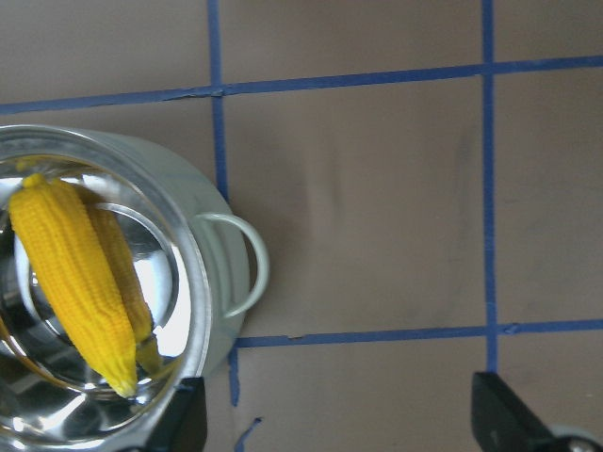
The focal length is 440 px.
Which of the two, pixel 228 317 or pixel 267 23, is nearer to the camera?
pixel 228 317

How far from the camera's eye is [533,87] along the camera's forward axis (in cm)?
38.0

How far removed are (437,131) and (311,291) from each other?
0.604 ft

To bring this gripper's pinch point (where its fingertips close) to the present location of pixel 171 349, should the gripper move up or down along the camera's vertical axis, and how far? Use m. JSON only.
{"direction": "down", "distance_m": 0.046}

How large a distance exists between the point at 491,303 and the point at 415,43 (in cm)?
24.3

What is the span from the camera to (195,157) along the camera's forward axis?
401 mm

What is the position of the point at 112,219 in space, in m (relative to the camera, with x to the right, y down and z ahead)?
(-0.157, -0.006, 0.361)

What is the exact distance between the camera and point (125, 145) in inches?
11.15

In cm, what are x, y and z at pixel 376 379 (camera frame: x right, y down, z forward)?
(7.0, 14.3, 41.4)

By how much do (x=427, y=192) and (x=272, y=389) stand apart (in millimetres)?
236

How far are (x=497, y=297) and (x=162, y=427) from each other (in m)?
0.357

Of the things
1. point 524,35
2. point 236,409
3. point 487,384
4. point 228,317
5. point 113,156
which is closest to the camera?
point 487,384

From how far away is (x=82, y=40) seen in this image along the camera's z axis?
0.395 meters

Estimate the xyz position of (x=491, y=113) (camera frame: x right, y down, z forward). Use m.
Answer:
(0.166, -0.100, 0.384)

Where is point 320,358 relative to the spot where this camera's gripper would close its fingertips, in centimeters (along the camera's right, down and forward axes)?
(0.5, 6.6, 25.4)

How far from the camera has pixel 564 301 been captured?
397 millimetres

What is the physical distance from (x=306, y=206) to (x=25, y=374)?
0.278 metres

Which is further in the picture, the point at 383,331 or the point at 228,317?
the point at 383,331

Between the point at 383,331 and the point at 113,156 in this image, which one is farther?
the point at 383,331

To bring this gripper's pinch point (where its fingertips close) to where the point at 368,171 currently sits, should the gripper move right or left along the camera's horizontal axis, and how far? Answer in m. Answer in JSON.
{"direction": "right", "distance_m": 0.047}

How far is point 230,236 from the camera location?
0.313 m

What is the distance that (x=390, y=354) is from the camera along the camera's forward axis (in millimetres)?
411

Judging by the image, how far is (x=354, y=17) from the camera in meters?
0.381

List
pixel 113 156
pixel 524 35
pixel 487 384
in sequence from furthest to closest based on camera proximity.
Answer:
1. pixel 524 35
2. pixel 113 156
3. pixel 487 384

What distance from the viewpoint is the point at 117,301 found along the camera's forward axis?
0.340 metres

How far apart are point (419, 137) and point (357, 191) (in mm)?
73

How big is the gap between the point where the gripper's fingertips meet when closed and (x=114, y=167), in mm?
201
